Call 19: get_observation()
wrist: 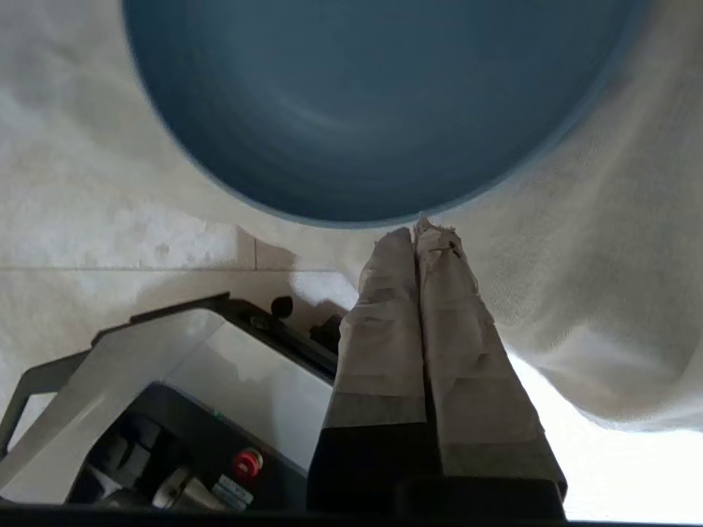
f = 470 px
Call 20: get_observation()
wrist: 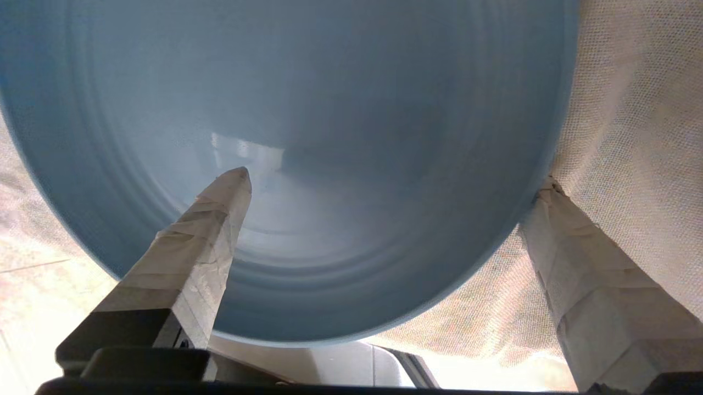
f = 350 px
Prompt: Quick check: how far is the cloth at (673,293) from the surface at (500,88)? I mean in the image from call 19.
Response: Best guess: 90 mm.

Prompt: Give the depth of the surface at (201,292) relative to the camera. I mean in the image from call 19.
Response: About 795 mm.

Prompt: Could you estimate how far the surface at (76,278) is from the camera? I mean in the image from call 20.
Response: Looks like 812 mm.

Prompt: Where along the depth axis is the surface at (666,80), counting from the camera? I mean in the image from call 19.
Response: 140 mm from the camera.

